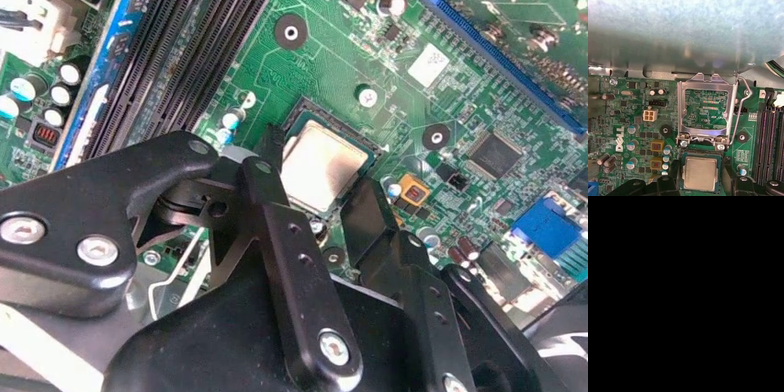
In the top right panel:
Find the distance between the surface at column 680, row 88 and the camera. Measure in inches. Answer in a sentence.
From the viewpoint of this photo, the surface at column 680, row 88 is 5 inches away.
Depth estimate for the green motherboard @ column 634, row 118, please. Measure in inches. Answer in a sentence.
The green motherboard @ column 634, row 118 is at a depth of 6 inches.
Along the viewing direction, how far away is the cpu @ column 700, row 173 in inches? Answer in a sentence.
The distance between the camera and the cpu @ column 700, row 173 comes out to 6 inches.
Range to the surface at column 631, row 125 in inches? Answer in a sentence.
By my estimate, the surface at column 631, row 125 is 6 inches from the camera.
nearer the camera? the surface at column 722, row 51 or the surface at column 684, row 145
Answer in a sentence.
Of the two, the surface at column 722, row 51 and the surface at column 684, row 145, the one nearest the camera is the surface at column 722, row 51.
Does the surface at column 668, row 176 lie farther from the camera than the surface at column 694, row 108?
No
In this photo, does the surface at column 616, row 145 lie less than 3 inches from the point the shot was taken from?
No
How much distance lies between the surface at column 722, row 51 and the cpu @ column 700, row 173, point to point in inches? Reply in plain English.
Straight-line distance, the surface at column 722, row 51 to the cpu @ column 700, row 173: 5 inches.
